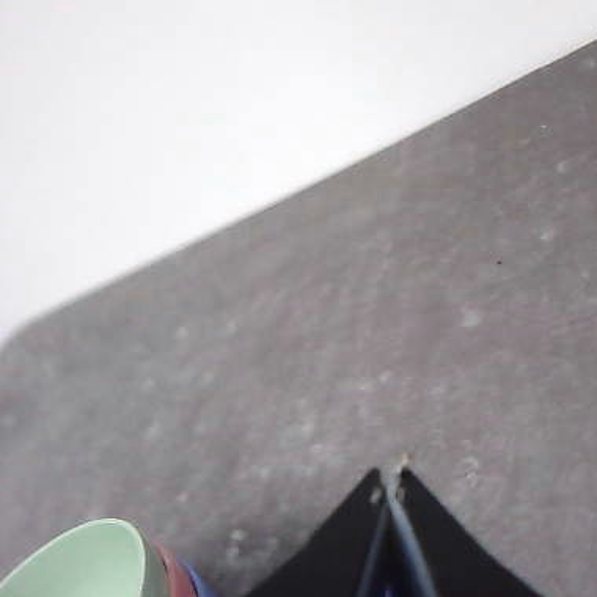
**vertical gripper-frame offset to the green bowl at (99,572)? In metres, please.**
Offset is 0.192m down.

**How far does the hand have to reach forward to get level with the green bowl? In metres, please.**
Something like 0.216m.

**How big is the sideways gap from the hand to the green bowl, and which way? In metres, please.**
Estimate: 0.164m left.

